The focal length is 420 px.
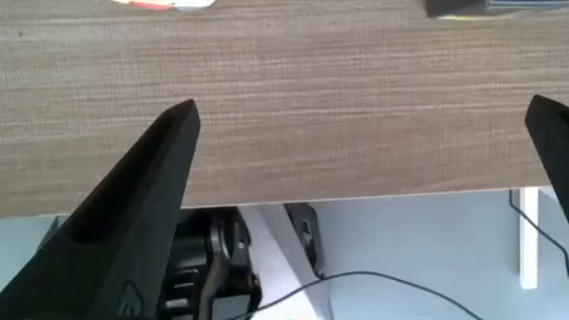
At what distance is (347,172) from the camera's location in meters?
0.292

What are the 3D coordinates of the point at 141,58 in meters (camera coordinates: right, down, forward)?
(-0.094, -0.068, 0.287)

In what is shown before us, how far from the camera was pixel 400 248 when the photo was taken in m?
1.057

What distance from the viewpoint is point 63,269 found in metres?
0.074

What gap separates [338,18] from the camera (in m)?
0.268

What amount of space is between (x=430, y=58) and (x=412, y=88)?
23 mm

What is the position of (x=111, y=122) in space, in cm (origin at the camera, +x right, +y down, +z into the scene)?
(-11.8, -2.6, 29.9)

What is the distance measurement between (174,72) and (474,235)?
37.88 inches

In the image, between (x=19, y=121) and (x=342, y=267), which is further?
(x=342, y=267)

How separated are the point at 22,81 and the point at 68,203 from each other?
9.0cm

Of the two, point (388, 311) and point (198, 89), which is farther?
point (388, 311)

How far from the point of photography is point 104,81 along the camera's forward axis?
0.293 m

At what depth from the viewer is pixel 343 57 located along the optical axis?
0.274 meters

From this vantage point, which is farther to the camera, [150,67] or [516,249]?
[516,249]

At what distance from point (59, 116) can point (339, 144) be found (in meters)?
0.194

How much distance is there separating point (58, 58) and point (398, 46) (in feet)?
0.751

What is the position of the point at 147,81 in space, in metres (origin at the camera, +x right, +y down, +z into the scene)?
(-0.092, -0.053, 0.290)

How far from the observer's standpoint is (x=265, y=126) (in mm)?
290

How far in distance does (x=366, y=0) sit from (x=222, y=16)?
0.095 m

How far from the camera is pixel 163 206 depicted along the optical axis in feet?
0.326

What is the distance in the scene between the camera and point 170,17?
0.278 meters
